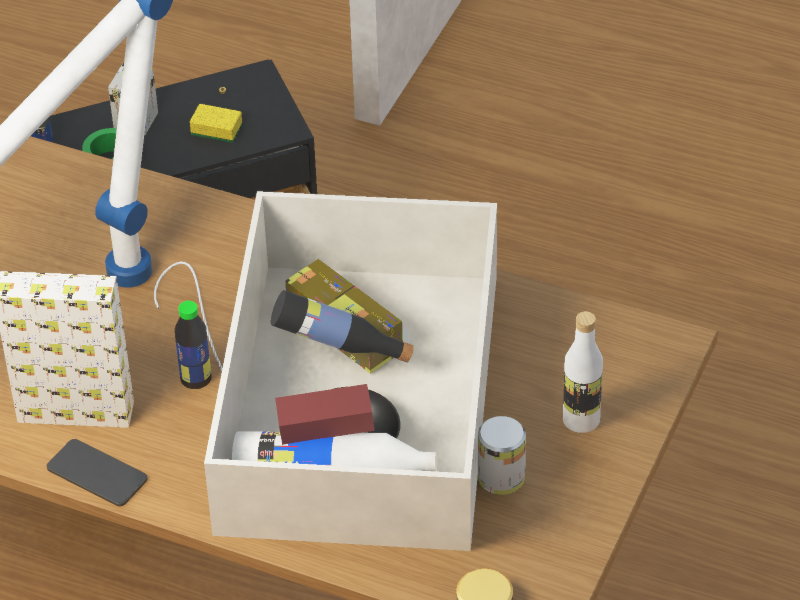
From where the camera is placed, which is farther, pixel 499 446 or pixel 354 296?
pixel 354 296

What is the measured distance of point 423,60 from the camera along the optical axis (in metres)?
6.047

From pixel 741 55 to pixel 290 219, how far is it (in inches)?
81.33

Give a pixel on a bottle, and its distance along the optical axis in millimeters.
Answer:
[192,347], 4101 millimeters

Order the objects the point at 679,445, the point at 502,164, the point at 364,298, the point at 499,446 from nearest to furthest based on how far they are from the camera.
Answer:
the point at 499,446 < the point at 364,298 < the point at 679,445 < the point at 502,164

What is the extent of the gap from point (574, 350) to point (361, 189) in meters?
1.821

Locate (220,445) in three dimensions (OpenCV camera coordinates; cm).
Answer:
(-27.5, 22.3, 392.0)

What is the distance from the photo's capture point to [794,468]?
5130 millimetres

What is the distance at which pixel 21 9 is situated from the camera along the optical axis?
20.388 feet

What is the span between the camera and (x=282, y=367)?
4197 millimetres

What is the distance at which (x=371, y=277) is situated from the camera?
4340 mm

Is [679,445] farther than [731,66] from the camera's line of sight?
No

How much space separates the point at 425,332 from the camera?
13.932ft

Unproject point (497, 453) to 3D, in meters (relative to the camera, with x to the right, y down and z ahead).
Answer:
(0.150, 0.236, 3.925)

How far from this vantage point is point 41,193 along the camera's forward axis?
4510 millimetres

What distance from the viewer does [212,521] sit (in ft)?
12.889

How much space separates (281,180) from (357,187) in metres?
0.656

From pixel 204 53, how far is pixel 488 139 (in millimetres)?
742
